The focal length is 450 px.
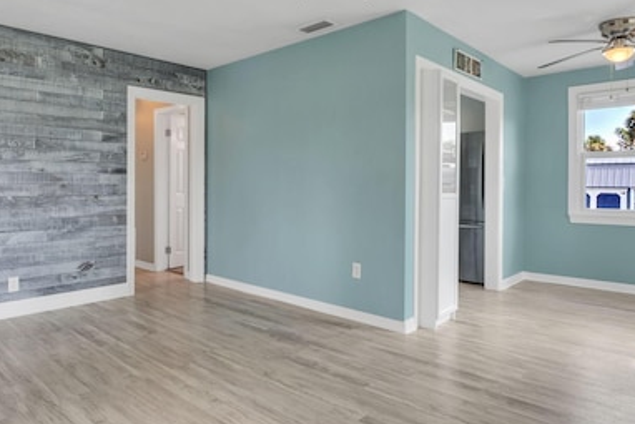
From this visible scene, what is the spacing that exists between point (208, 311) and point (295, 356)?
4.44 ft

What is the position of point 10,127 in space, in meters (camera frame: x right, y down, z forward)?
(-2.76, -0.77, 3.82)

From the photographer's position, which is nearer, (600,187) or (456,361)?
(456,361)

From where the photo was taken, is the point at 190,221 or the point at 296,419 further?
the point at 190,221

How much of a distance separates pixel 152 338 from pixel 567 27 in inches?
171

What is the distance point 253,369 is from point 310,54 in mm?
2924

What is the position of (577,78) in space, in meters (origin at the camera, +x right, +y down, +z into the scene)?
(3.06, -1.60, 5.58)

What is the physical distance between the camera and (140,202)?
6.28 metres

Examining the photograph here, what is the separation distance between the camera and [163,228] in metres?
6.17

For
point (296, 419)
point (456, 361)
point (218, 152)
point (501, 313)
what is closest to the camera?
point (296, 419)

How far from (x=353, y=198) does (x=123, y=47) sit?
282 centimetres

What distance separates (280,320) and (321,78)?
2.25m

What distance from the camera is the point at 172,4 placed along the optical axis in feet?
11.0

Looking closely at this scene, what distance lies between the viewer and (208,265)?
553 cm

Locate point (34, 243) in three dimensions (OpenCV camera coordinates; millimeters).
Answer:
(-2651, 289, 4036)

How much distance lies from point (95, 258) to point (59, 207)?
65cm

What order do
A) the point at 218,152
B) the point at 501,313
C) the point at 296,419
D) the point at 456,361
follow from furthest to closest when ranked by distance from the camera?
the point at 218,152 > the point at 501,313 > the point at 456,361 > the point at 296,419

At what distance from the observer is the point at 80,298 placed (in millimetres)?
4385

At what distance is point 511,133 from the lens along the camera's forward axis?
563 cm

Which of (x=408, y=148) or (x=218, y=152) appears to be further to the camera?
(x=218, y=152)

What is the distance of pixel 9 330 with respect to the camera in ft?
11.8

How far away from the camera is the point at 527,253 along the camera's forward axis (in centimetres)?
611

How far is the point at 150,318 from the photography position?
4.00 metres
